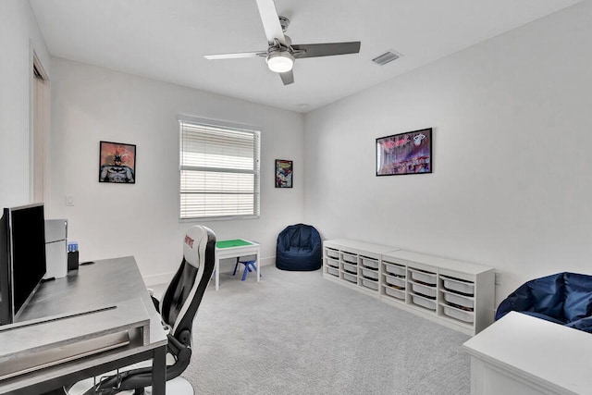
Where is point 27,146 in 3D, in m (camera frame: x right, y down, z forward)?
(-2.10, -0.40, 2.21)

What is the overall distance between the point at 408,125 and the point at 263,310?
2828 millimetres

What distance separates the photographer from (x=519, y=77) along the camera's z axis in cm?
259

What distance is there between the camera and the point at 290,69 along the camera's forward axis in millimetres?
2426

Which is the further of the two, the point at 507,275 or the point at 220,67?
the point at 220,67

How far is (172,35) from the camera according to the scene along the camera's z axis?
2723 mm

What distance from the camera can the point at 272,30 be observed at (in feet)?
6.54

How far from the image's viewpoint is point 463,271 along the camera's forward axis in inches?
103

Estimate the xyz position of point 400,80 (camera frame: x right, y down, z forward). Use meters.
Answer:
(1.34, -1.52, 3.63)

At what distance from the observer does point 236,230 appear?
15.1 feet

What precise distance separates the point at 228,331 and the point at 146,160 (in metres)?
2.52

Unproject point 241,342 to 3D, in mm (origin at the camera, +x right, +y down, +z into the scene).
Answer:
(-466, 1251, 2426)

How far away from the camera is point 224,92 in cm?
426

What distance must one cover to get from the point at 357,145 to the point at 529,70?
84.0 inches

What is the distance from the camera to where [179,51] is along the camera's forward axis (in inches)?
119

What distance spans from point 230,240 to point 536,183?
3.83m

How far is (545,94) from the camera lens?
243cm

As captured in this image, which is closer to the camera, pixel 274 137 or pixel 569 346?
pixel 569 346

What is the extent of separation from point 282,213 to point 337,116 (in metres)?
1.94

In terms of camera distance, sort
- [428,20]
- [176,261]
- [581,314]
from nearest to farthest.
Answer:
1. [581,314]
2. [428,20]
3. [176,261]

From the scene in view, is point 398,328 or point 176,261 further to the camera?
point 176,261

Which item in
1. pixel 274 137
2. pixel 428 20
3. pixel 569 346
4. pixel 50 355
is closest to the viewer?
pixel 50 355

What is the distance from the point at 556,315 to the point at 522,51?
7.47 ft
